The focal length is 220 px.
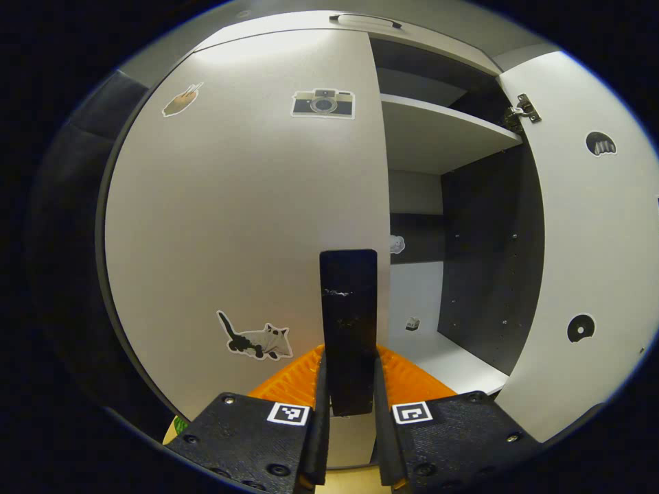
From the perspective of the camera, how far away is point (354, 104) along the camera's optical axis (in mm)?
145

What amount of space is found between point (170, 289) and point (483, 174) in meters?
0.474

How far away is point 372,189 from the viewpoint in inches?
5.93

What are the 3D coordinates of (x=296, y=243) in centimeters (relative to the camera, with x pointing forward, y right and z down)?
(15.0, -2.2, -0.2)

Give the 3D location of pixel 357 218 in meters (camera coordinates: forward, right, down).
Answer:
(0.151, 0.020, -0.023)

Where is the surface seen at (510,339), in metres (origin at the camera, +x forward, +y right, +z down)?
(0.230, 0.283, 0.169)

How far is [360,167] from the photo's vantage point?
149mm

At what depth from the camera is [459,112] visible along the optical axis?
19.6cm

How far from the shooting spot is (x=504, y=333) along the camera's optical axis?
247 mm

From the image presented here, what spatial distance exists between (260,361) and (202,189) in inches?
6.26

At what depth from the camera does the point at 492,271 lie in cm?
29.8

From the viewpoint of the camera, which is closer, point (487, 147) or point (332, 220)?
point (332, 220)

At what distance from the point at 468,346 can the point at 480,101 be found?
0.554 m

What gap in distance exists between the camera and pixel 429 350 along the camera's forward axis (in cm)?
38.1

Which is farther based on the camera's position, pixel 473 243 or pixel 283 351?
pixel 473 243

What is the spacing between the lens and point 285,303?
151mm

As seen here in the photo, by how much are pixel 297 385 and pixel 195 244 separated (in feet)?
0.419

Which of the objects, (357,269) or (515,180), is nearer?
(357,269)

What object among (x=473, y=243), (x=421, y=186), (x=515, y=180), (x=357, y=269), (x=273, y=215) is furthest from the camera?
(x=421, y=186)

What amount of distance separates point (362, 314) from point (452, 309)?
16.06 inches

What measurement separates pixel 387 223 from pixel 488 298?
0.305 metres

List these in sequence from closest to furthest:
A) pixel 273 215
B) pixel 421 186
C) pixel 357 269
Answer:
pixel 357 269 < pixel 273 215 < pixel 421 186

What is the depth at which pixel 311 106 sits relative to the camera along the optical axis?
0.143 m
